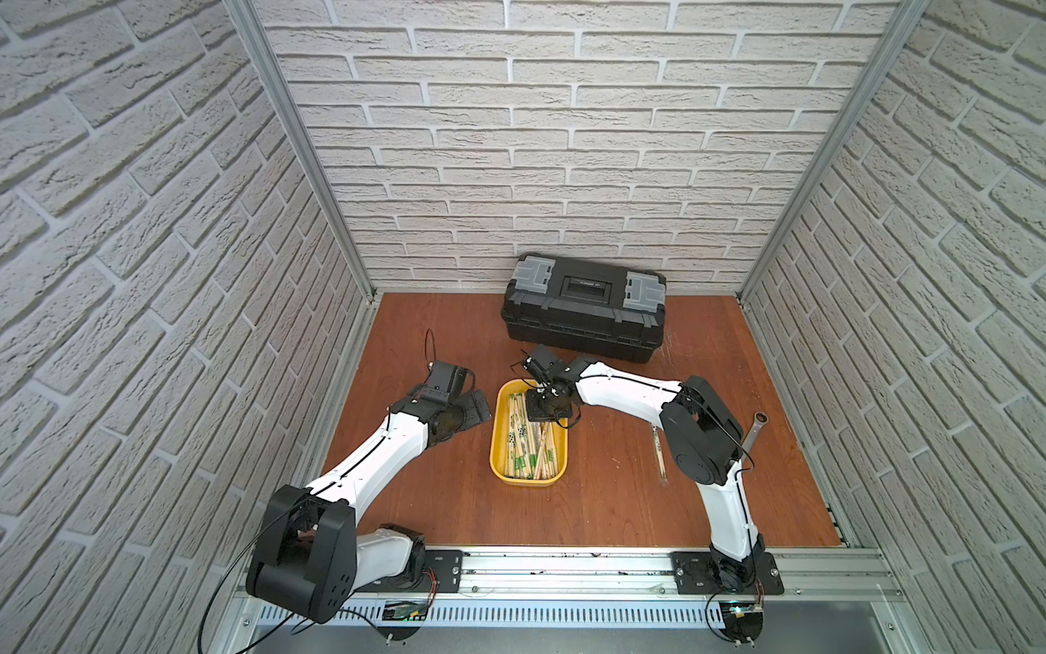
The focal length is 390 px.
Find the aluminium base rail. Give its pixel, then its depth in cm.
(419, 602), 74.2 cm
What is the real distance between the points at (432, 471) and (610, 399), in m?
0.472
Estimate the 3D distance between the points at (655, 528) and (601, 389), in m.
0.379
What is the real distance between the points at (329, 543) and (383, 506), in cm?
46.8
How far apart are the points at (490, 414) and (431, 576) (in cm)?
31.7
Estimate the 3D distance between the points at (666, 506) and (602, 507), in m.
0.137
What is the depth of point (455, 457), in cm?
90.3
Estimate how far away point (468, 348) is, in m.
1.095
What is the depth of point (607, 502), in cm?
84.6
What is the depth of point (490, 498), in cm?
84.9
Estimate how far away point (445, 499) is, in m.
0.845
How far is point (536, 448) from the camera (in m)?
0.891
